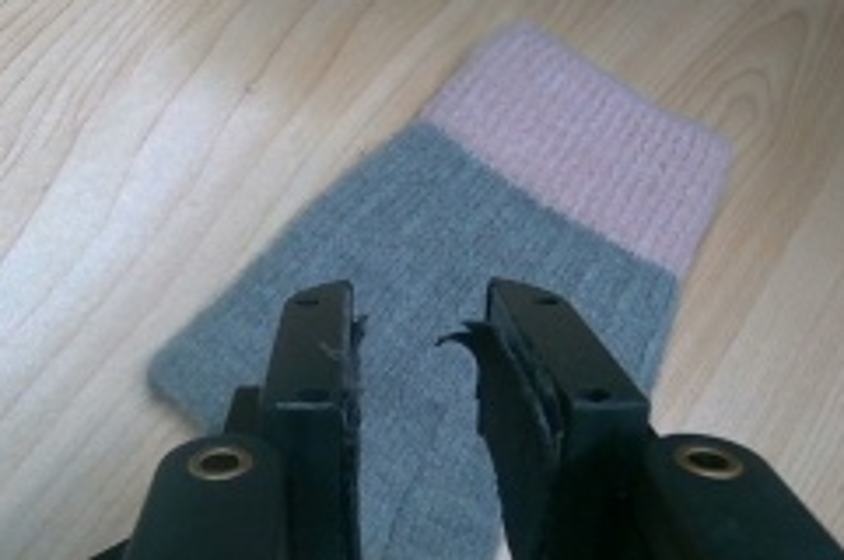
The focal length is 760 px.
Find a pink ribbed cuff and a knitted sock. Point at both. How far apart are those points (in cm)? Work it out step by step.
Pink ribbed cuff: pixel (618, 162), depth ≈ 23.0 cm
Knitted sock: pixel (544, 183), depth ≈ 21.9 cm
Offset across the image ≈ 2.7 cm
Depth offset = 23.0 - 21.9 = 1.1 cm
Total distance = √(offset across the image² + depth offset²) = √(2.7² + 1.1²) = 2.9 cm
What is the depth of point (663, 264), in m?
0.222
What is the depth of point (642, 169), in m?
0.232
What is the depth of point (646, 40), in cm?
25.2
